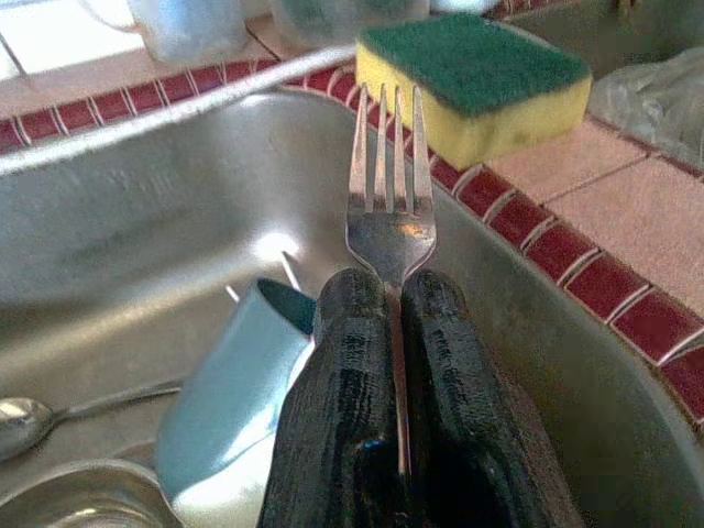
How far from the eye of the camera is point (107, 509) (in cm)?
25.7

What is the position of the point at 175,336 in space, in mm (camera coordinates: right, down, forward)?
(-133, 55, 327)

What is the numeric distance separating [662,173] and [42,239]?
32.8cm

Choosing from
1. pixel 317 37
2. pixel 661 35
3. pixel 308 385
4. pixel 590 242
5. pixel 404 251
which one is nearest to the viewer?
pixel 308 385

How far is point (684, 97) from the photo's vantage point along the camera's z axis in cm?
38.1

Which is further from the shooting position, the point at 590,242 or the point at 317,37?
the point at 317,37

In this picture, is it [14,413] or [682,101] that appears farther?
[682,101]

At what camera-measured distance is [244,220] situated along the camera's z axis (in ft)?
1.069

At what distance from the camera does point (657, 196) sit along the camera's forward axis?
16.6 centimetres

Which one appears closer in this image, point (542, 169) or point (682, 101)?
point (542, 169)

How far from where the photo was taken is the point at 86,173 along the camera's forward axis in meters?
0.256

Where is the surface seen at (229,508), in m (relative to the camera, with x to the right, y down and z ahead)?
(-0.051, 0.099, 0.177)

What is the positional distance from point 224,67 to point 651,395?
27.5 cm

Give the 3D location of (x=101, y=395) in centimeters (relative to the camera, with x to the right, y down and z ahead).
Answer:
(-17.5, 9.3, 30.5)

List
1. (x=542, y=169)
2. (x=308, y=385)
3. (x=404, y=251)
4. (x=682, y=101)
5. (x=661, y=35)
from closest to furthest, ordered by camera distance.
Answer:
1. (x=308, y=385)
2. (x=404, y=251)
3. (x=542, y=169)
4. (x=682, y=101)
5. (x=661, y=35)

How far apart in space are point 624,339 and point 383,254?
0.084 metres

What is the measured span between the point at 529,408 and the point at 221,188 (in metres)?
0.275

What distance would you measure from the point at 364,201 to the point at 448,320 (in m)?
0.061

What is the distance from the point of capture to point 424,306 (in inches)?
3.31

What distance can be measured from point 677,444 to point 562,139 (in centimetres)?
12.7

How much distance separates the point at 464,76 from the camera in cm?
18.9

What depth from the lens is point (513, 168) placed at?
18.3 centimetres

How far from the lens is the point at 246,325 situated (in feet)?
0.579
